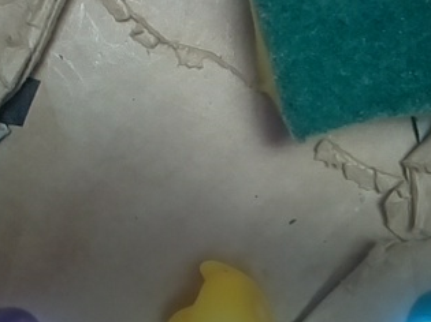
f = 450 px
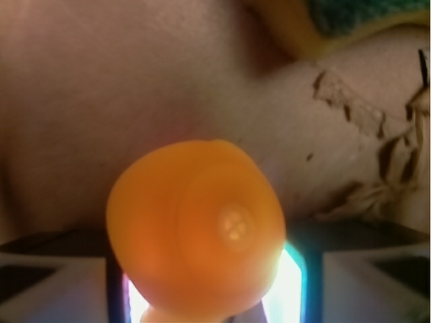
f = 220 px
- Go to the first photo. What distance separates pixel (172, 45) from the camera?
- 12.1 centimetres.
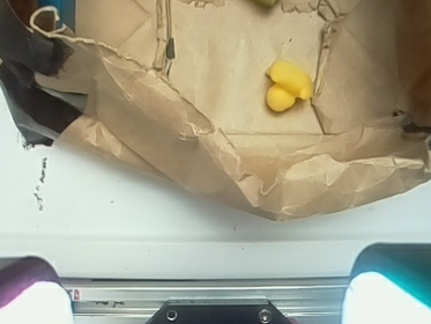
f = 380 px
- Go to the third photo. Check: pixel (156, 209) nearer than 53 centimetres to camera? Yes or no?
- yes
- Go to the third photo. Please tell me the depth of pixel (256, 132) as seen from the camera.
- 25.8 centimetres.
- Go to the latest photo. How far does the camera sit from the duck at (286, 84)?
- Close to 23.8 centimetres.
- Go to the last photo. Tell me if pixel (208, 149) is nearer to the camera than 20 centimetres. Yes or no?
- yes
